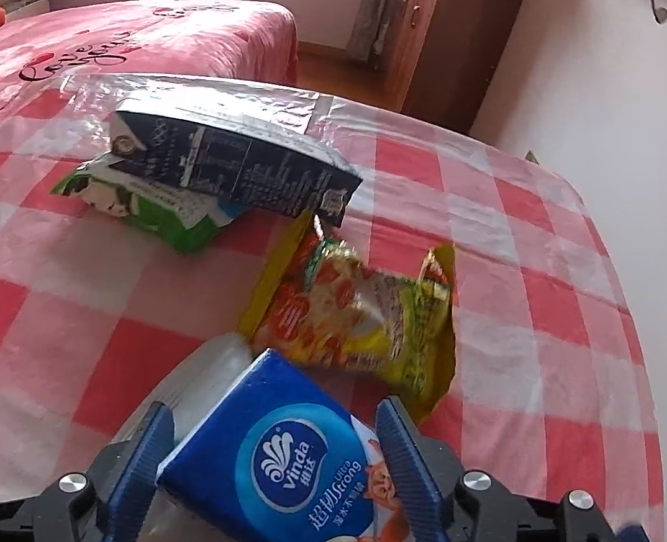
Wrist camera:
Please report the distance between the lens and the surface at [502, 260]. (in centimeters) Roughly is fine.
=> The surface at [502, 260] sits about 25 cm away.
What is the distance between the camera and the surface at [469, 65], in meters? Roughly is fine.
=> 1.26 m or so.
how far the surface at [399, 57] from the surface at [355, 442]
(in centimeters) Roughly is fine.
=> Close to 181 cm.
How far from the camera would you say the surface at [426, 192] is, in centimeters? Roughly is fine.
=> Its depth is about 28 cm.
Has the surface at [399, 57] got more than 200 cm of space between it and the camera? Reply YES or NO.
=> NO
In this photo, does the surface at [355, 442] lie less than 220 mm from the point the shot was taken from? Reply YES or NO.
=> YES
